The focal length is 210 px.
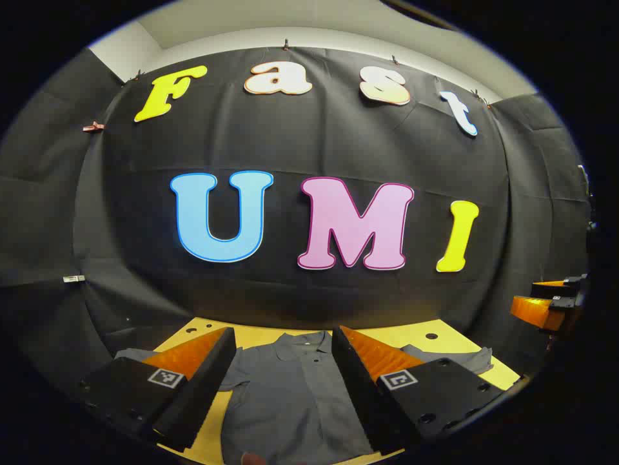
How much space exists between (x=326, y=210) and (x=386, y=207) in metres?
0.194

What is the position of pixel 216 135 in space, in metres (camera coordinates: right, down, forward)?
(-0.294, -0.364, 0.559)

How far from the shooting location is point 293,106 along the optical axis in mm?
568

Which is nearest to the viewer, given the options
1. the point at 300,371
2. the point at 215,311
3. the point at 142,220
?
the point at 300,371

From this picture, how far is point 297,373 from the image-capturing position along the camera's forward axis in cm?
45.3

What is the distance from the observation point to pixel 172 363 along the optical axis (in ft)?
0.236

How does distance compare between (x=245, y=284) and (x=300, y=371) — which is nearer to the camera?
(x=300, y=371)

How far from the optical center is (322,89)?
560mm

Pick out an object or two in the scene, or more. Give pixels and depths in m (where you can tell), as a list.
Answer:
- grey short-sleeved shirt (286, 394)
- black cloth wall (286, 284): 0.652 m
- yellow table (260, 337): 0.645 m

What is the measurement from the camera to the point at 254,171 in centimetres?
58.4

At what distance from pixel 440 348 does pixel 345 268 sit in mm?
506

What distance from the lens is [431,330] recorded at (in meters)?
0.651

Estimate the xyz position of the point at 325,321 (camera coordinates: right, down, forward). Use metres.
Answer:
(0.065, 0.365, 0.689)

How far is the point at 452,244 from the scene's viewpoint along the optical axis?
2.125 ft

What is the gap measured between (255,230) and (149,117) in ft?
2.286

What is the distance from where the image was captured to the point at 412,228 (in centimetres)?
63.3

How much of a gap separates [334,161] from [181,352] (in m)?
0.624

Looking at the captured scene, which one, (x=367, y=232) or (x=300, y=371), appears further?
(x=367, y=232)
